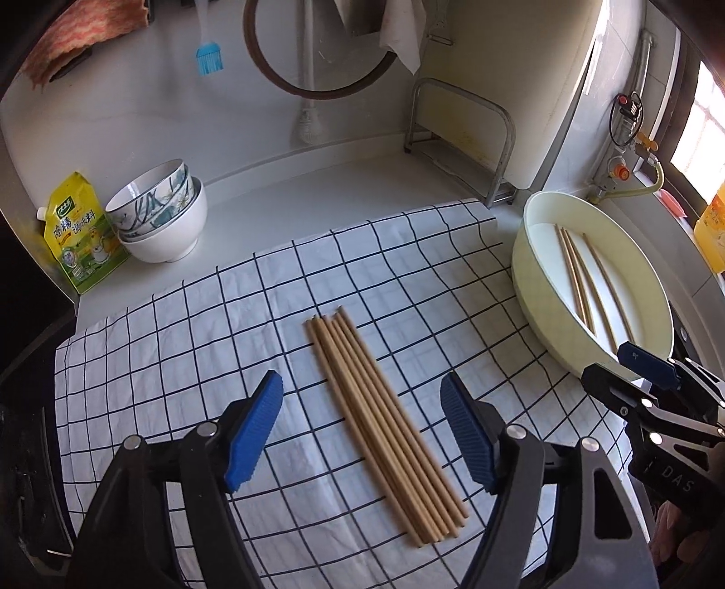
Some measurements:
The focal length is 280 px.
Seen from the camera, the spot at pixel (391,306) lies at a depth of 29 centimetres.
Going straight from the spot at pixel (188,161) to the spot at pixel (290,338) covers 31 centimetres.
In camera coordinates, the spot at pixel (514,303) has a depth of 29 centimetres.
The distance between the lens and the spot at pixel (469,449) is 8 centimetres.
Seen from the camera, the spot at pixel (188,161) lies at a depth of 31 centimetres.
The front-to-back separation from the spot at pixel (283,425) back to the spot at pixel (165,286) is 8 centimetres.
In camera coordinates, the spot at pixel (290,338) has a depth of 26 centimetres.
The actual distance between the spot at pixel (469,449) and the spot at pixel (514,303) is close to 26 centimetres.
